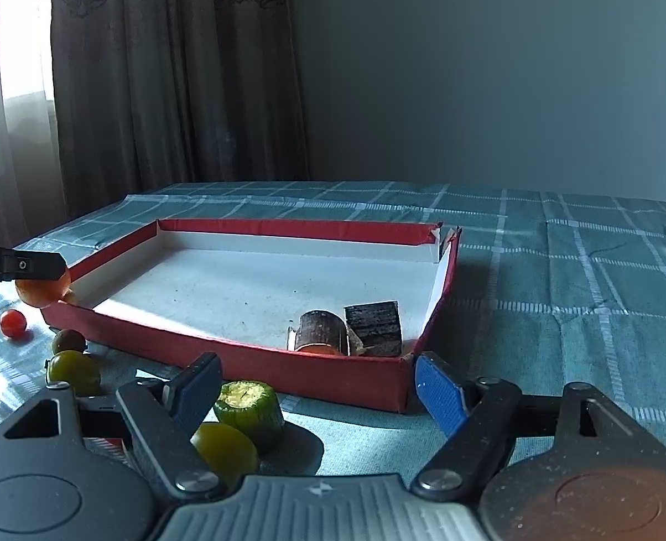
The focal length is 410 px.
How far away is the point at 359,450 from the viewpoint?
0.181 metres

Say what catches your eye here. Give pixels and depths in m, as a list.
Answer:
- desk (573,290): 0.289 m

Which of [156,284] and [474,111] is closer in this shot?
[156,284]

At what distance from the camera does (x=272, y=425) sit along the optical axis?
181mm

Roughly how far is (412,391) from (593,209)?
0.429 m

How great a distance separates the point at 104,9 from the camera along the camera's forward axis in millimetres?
791

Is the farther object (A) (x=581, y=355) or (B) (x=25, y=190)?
(B) (x=25, y=190)

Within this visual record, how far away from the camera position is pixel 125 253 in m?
0.395

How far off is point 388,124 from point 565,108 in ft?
1.803

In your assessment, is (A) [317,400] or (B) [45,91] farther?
(B) [45,91]

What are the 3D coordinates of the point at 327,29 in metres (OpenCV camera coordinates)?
(-0.014, -0.795, 1.206)

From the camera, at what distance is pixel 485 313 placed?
0.278m

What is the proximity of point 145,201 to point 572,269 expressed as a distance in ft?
2.215

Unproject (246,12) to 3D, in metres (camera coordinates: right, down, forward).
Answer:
(-0.273, -0.826, 1.125)

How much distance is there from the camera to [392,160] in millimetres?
1267

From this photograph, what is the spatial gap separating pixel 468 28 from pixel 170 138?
865 mm

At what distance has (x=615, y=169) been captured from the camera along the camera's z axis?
853mm

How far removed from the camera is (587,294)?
0.280m
